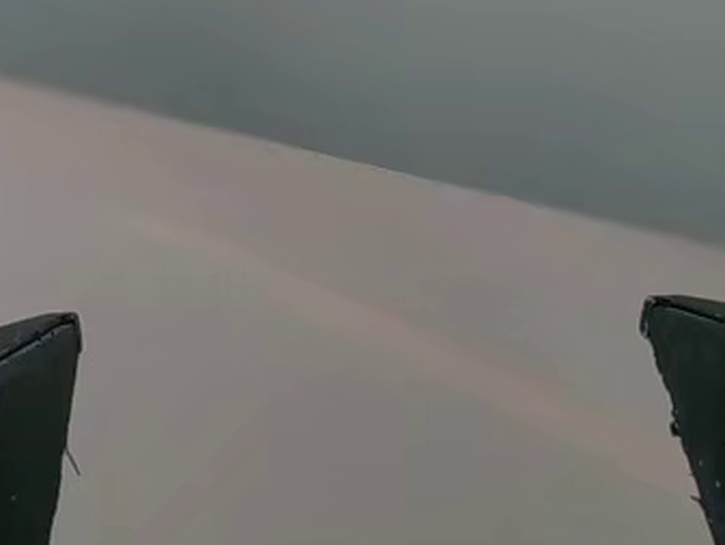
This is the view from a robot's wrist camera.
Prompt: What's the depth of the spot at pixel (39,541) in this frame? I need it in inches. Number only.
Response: 3.4

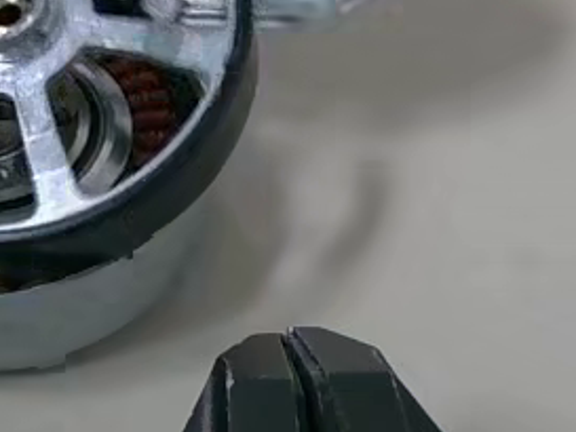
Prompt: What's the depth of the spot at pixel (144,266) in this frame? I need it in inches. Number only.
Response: 6.0

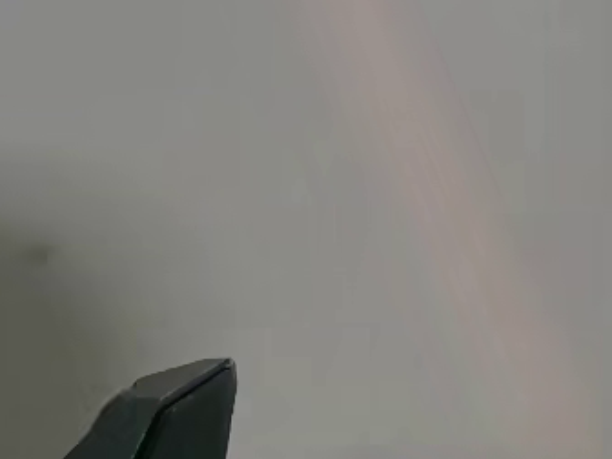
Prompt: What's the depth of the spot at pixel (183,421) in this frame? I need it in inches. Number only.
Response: 3.1

